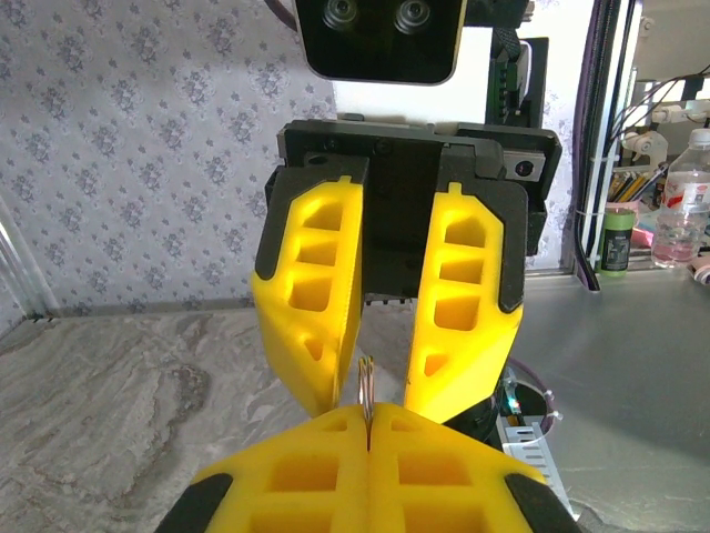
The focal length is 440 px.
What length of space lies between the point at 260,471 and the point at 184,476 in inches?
19.37

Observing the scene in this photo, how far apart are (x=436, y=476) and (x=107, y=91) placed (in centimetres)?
78.6

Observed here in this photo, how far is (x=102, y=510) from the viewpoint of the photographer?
45.1cm

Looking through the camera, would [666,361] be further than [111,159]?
No

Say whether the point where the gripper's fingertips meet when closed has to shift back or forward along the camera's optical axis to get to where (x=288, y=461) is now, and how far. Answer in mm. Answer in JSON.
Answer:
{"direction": "back", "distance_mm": 21}

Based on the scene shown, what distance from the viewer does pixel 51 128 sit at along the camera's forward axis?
70.0cm

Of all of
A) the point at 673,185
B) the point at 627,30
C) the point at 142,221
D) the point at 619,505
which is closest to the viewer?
the point at 619,505

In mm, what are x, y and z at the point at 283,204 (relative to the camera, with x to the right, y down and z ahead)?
(-22, -18, 126)

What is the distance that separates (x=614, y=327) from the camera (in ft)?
2.049

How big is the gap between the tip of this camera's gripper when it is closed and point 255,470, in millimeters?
33

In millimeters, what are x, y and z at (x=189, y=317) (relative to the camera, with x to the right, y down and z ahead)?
(-298, 87, 755)

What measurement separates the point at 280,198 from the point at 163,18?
652mm

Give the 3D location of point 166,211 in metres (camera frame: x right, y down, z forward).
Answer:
(-0.341, -0.098, 0.765)

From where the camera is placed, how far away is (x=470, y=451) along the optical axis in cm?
7.0

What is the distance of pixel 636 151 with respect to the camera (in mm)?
1044

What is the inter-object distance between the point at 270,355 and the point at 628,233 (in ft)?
2.466

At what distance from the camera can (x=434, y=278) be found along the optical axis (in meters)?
0.111

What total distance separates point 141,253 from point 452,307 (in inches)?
32.25

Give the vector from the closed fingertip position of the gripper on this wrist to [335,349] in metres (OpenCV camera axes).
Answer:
(-0.007, -0.015, 0.011)

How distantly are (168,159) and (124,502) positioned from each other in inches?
19.96

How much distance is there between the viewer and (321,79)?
0.651m

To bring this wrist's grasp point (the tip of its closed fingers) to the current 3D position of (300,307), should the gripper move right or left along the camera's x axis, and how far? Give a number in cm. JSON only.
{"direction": "left", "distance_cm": 1.8}

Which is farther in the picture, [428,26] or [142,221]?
[142,221]

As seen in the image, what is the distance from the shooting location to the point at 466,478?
65mm

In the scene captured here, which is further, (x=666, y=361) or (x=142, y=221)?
(x=142, y=221)

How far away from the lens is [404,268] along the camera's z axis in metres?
0.169

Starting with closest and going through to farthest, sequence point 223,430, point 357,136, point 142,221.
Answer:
point 357,136
point 223,430
point 142,221
